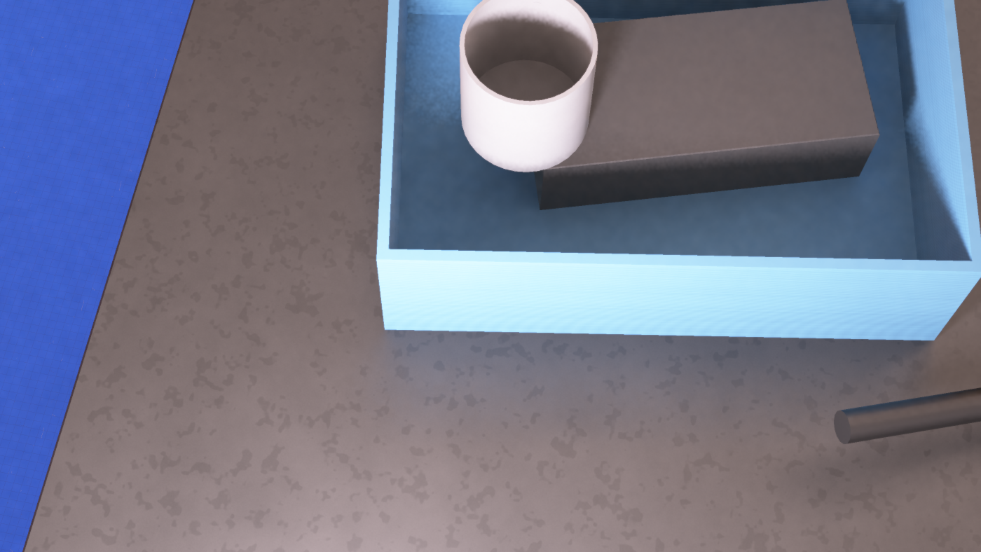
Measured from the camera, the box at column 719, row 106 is 112.9 centimetres away.
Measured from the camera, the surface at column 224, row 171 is 117.8 centimetres away.
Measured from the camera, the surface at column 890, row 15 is 122.2 centimetres away.
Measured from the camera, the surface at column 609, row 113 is 112.5 centimetres away.
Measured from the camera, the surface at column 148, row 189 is 117.2 centimetres away.
